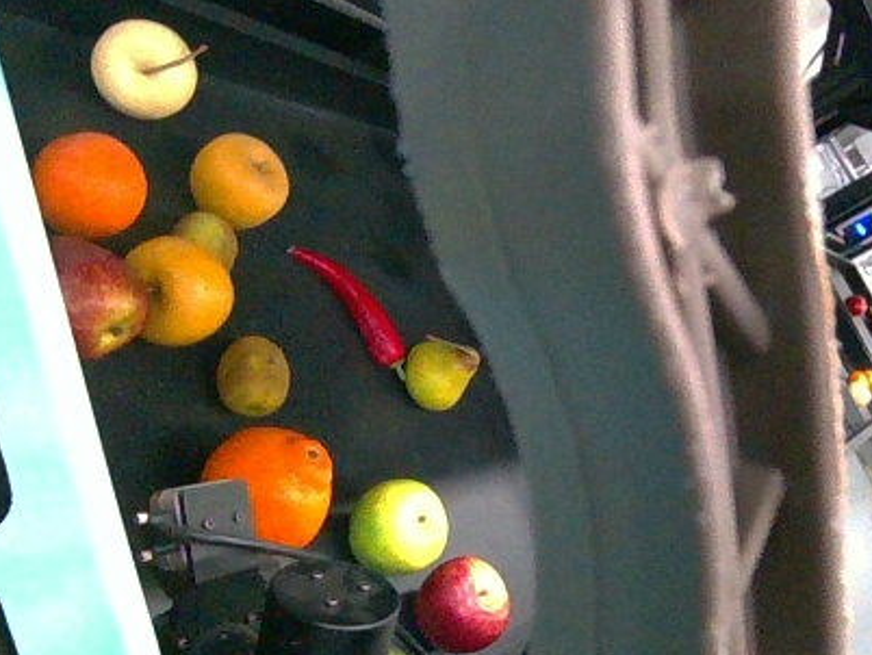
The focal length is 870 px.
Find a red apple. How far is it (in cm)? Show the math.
Location: (463, 597)
Edges: (415, 617), (508, 594)
Span in pixels = √((508 − 415)² + (617 − 594)²) = 96 px
Actual span ≈ 8.2 cm
Depth = focal length × actual span / span in pixels = 870 × 8.2 / 96 = 74.3 cm
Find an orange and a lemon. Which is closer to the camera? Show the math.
Orange: pixel (285, 465), depth ≈ 61.1 cm
Lemon: pixel (254, 374), depth ≈ 68.2 cm
Comparison: 61.1 < 68.2
Closer to the camera: orange
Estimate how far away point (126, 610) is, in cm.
23.7
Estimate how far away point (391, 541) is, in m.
0.713
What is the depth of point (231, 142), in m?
0.747
